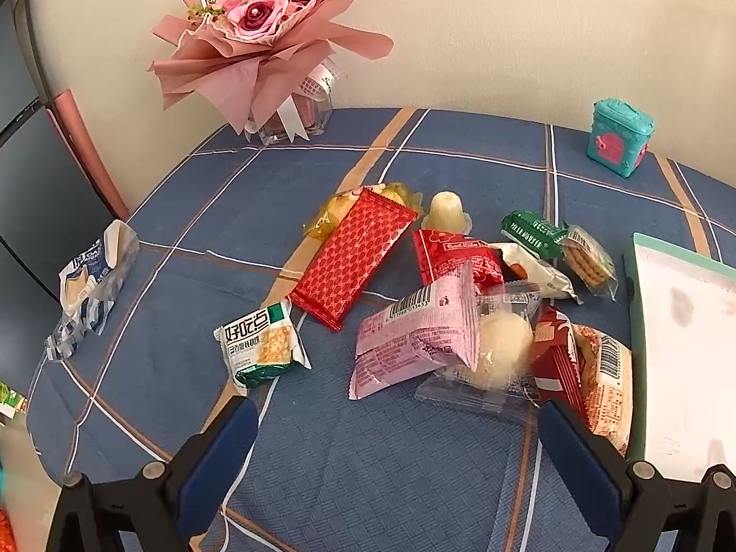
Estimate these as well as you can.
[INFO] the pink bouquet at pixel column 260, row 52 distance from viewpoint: 12 inches
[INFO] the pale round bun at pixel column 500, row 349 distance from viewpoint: 8 inches
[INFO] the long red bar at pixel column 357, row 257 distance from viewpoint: 11 inches
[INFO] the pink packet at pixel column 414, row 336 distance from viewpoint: 7 inches
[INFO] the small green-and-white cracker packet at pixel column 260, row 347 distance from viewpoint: 9 inches
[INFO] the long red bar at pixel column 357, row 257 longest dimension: 5 inches
